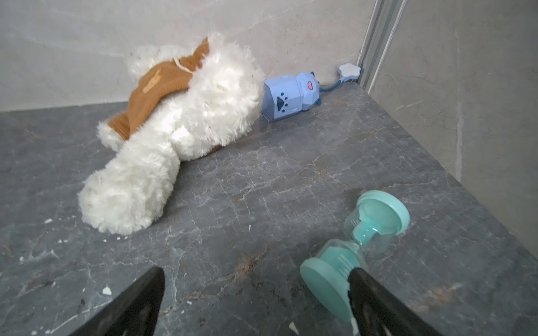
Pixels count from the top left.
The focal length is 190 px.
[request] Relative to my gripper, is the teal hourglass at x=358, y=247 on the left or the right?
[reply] right
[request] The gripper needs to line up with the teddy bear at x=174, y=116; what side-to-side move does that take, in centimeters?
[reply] 8.9 cm left
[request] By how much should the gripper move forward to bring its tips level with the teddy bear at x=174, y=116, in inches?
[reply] approximately 5.9 in
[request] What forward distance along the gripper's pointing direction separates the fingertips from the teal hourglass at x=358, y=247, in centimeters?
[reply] approximately 4.4 cm
